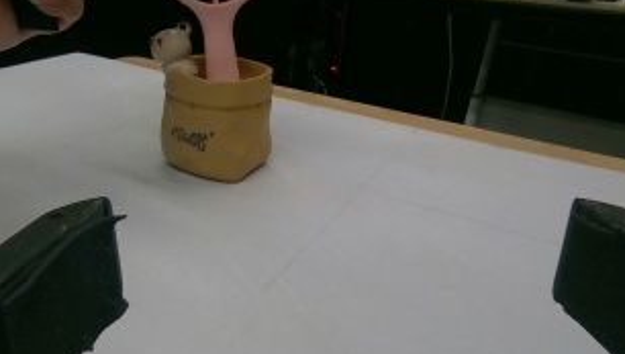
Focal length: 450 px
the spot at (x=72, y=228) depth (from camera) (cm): 7.4
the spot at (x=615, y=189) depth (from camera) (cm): 35.6
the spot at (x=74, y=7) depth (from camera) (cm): 25.2
